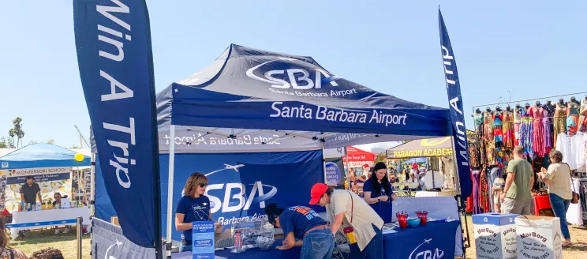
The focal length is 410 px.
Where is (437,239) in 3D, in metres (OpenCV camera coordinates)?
(1.63, 1.25, 4.62)

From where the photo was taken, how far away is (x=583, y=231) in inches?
287

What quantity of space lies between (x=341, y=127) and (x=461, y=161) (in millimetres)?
1706

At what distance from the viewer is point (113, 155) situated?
238 cm

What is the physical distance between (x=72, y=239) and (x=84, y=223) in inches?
44.2

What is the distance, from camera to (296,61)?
5.20 metres

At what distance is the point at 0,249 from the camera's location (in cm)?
247

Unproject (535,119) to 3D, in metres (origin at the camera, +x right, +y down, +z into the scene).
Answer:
(4.73, -0.19, 7.98)

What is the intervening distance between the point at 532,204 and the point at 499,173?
5.18ft

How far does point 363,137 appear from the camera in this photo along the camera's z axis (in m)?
6.43

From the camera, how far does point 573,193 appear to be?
23.2ft

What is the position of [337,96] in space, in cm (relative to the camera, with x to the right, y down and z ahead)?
(49, -37, 458)

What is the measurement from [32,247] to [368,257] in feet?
23.9

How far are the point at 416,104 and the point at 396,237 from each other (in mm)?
1528

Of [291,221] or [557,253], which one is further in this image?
[557,253]

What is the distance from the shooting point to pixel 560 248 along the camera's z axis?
4406 mm

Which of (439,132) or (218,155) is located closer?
(439,132)

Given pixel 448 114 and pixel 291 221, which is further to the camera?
pixel 448 114

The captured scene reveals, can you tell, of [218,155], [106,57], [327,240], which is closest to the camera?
[106,57]

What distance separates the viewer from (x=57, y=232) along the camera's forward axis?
9.85 metres

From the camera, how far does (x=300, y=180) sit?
22.9ft

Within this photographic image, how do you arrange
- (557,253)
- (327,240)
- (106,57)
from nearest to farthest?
1. (106,57)
2. (327,240)
3. (557,253)

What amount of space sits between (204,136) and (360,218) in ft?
10.1
